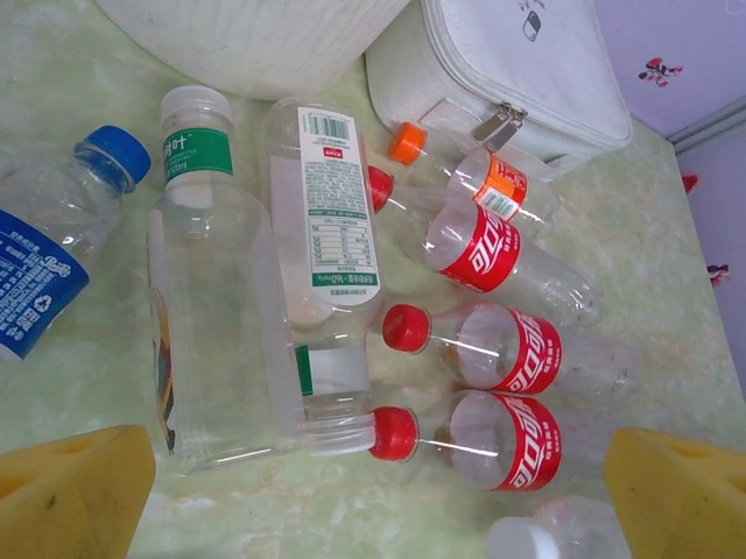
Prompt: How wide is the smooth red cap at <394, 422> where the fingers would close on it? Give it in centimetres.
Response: 2.4

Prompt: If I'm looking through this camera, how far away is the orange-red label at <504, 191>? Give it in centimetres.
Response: 36.7

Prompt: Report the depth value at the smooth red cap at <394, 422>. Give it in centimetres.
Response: 26.2

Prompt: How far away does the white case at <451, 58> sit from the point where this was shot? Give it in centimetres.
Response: 32.4

